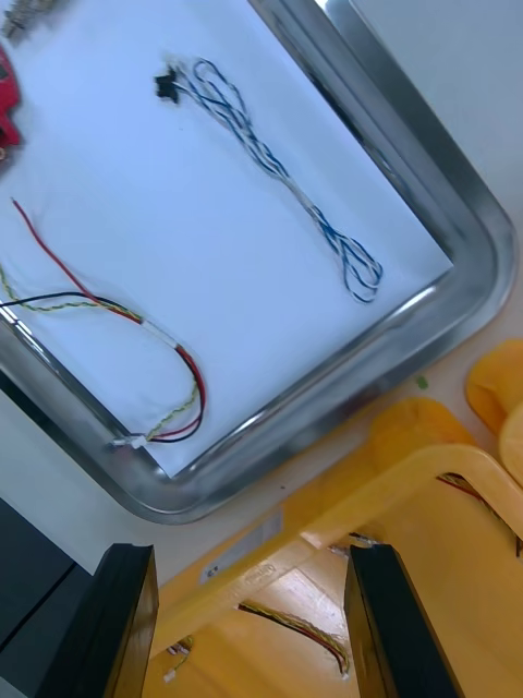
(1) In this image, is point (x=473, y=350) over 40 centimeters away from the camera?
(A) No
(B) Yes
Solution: (A) No
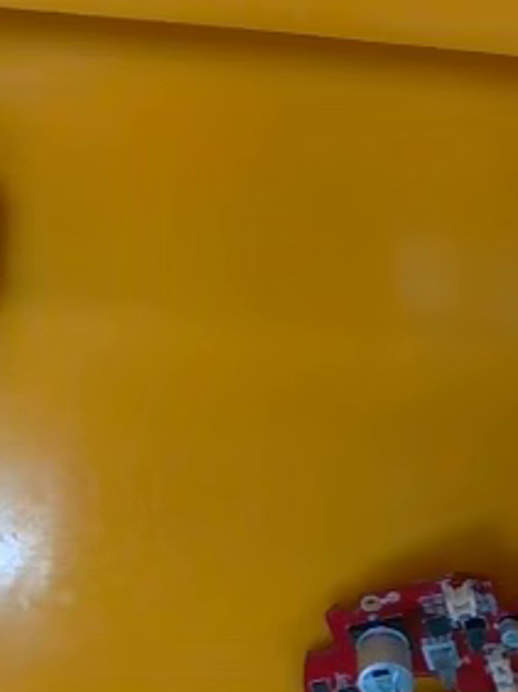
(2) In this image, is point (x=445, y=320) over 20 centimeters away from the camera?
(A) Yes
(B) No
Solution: (A) Yes
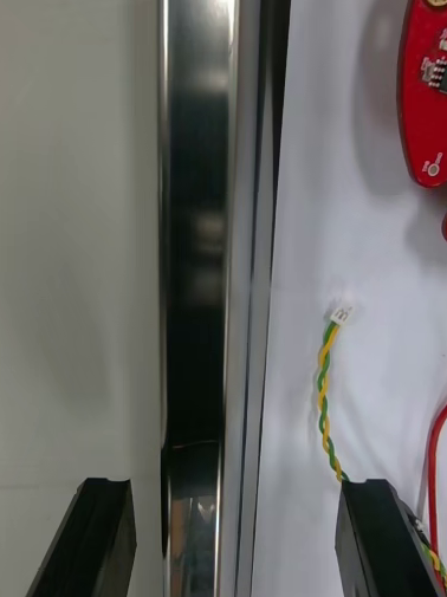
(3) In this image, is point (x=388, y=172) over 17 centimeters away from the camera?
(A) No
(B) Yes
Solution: (A) No
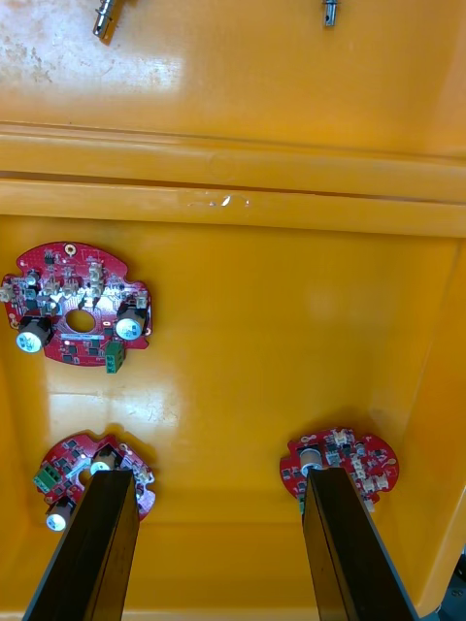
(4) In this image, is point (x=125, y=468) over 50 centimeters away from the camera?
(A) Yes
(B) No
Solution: (B) No
